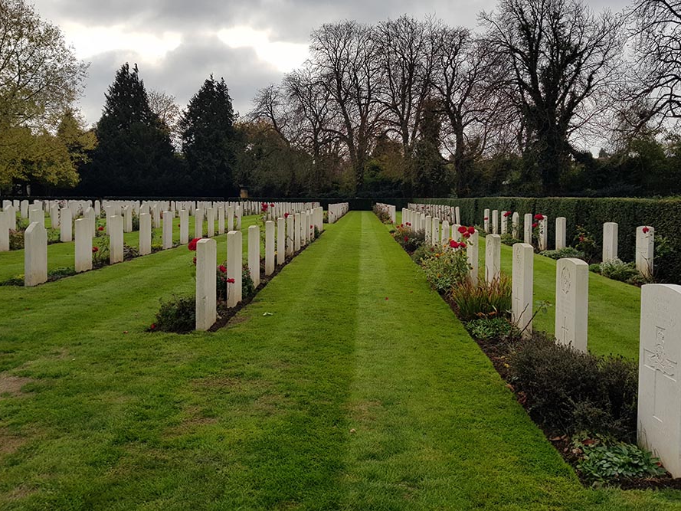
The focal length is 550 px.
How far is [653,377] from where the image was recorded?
329 centimetres

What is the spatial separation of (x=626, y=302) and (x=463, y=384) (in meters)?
4.88

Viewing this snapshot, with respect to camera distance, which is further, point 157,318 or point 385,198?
point 385,198

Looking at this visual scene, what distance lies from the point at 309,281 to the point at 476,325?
4.00 metres

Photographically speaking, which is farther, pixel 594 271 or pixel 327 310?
pixel 594 271

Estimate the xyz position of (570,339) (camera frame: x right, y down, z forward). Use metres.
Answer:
(1.99, 0.72, 4.72)

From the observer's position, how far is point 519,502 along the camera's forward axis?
292 cm

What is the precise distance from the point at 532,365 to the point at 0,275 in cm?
917

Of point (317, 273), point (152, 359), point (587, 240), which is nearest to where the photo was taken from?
point (152, 359)

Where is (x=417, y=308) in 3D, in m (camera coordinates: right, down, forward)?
(1.10, 0.76, 7.90)

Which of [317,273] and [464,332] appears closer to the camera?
[464,332]

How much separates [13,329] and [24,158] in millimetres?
32537

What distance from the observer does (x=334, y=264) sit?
12289 millimetres

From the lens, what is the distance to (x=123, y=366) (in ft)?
16.7

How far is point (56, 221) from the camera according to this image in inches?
781

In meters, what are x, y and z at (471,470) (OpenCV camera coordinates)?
(0.78, 1.28, 3.28)

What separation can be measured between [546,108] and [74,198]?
37.4 metres

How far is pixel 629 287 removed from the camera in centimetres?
975

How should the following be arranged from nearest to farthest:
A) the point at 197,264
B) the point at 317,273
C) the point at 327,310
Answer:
the point at 197,264 < the point at 327,310 < the point at 317,273

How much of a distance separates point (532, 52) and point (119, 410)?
101 ft

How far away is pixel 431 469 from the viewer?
328 cm

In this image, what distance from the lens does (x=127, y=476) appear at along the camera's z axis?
316 cm

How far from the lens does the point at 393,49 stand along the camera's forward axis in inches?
1690
